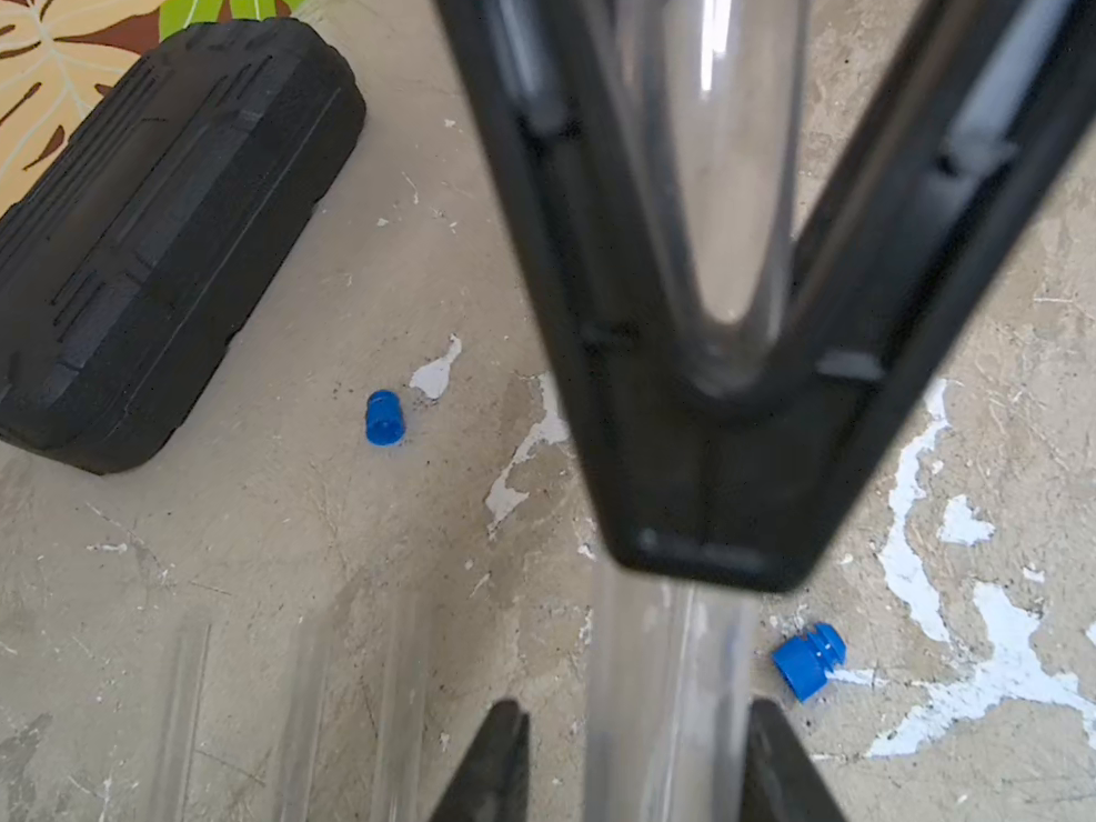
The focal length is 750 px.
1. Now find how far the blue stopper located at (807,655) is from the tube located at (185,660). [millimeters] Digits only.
251
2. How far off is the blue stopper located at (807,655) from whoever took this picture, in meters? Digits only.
0.228
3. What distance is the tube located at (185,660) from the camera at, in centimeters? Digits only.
30.6
